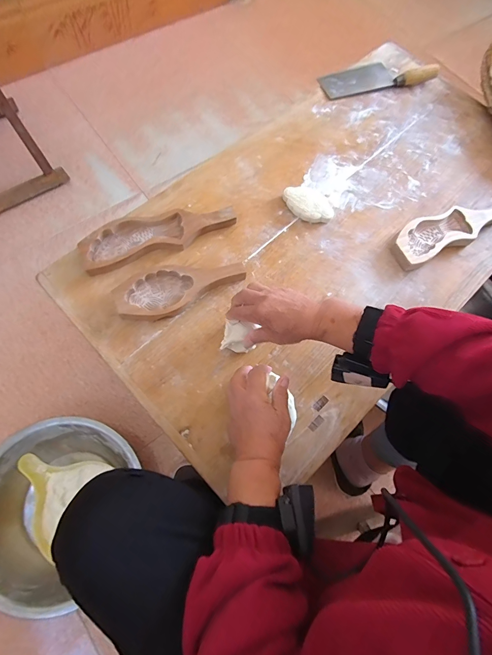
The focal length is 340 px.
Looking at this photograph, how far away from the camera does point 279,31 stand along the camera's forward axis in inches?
50.37

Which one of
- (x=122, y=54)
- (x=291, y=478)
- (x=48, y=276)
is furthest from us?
(x=122, y=54)

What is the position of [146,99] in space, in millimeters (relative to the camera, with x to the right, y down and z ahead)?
(-333, -766, 1138)

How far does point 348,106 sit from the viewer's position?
2.471 ft

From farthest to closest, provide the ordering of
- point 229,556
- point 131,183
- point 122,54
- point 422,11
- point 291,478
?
point 422,11
point 122,54
point 131,183
point 291,478
point 229,556

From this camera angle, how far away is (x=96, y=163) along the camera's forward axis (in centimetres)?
100.3

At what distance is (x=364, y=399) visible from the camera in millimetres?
528

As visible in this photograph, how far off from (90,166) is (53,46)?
500 millimetres

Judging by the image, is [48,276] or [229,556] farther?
[48,276]

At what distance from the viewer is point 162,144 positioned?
1053 millimetres

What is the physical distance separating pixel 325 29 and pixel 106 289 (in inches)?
54.05

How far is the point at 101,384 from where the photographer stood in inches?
31.15

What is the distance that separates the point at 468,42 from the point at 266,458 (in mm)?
1791

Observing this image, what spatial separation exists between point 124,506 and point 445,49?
5.947ft

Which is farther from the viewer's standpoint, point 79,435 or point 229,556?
point 79,435

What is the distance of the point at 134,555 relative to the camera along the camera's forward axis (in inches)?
13.33

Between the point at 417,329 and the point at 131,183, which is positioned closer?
the point at 417,329

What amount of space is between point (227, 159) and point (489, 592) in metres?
0.71

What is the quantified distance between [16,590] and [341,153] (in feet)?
3.38

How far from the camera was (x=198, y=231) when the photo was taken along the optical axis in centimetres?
58.9

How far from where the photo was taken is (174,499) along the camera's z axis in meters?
0.37

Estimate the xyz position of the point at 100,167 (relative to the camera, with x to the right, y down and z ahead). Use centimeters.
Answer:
(-42.9, -47.2, 99.9)

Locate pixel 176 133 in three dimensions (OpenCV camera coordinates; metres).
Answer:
(-0.220, -0.618, 1.080)
